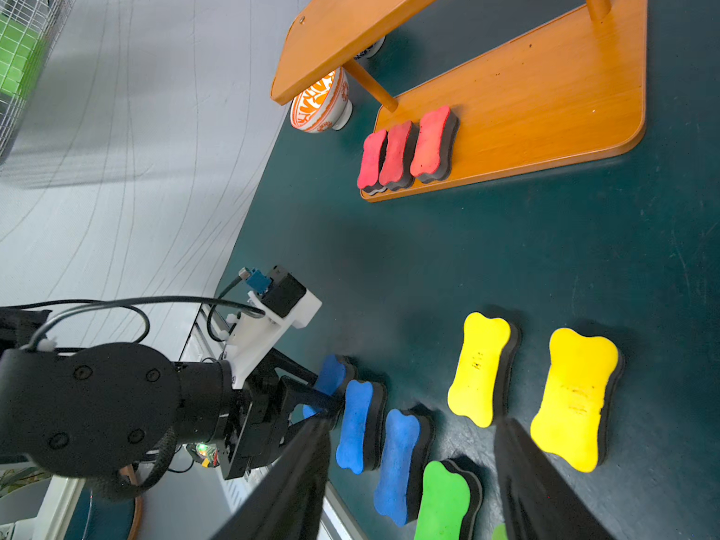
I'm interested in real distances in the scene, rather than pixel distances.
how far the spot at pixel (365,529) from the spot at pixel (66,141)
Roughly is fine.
roughly 68 centimeters

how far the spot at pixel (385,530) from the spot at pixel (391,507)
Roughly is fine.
roughly 4 centimeters

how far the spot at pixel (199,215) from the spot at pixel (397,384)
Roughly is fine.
roughly 57 centimeters

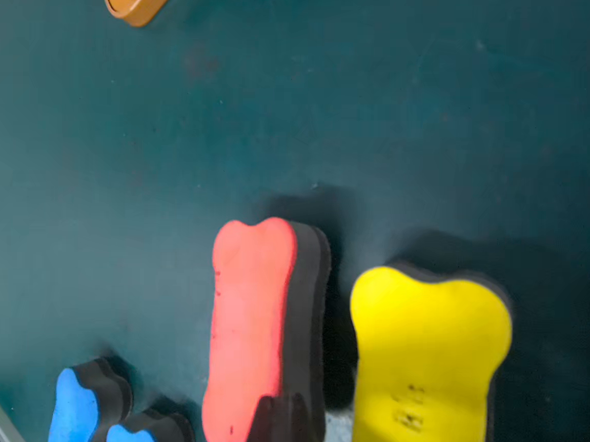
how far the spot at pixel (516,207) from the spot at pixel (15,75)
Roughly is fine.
roughly 32 centimeters

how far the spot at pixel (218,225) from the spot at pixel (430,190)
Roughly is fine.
roughly 8 centimeters

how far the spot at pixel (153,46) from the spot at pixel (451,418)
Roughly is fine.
roughly 19 centimeters

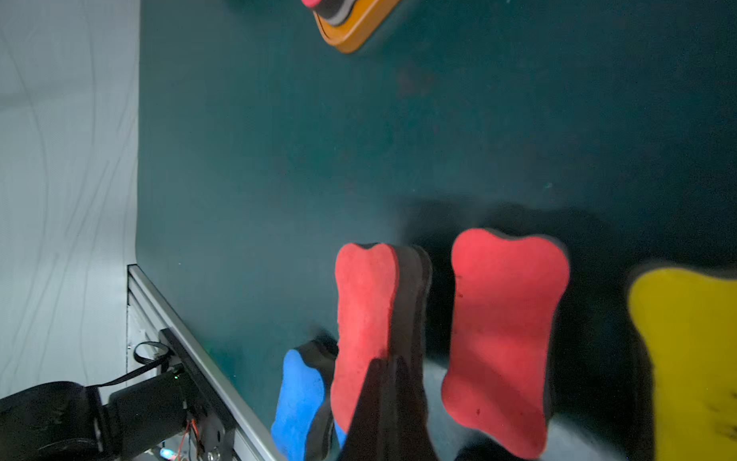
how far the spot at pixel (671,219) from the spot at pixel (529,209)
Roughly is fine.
roughly 4 centimeters

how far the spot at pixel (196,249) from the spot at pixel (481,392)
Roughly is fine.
roughly 31 centimeters

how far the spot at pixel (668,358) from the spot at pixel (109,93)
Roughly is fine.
roughly 63 centimeters

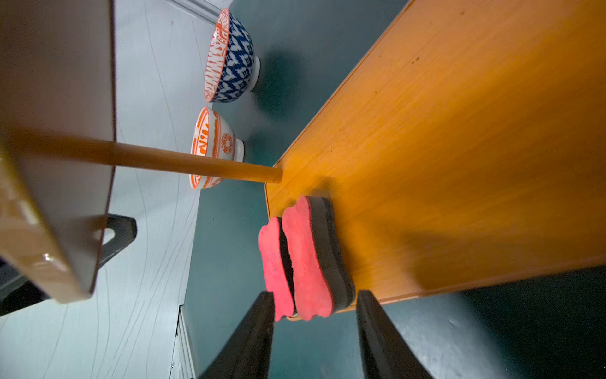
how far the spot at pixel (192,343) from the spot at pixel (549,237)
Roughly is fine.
roughly 55 centimeters

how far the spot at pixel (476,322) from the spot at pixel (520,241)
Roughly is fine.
roughly 4 centimeters

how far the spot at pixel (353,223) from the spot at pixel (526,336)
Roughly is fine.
roughly 9 centimeters

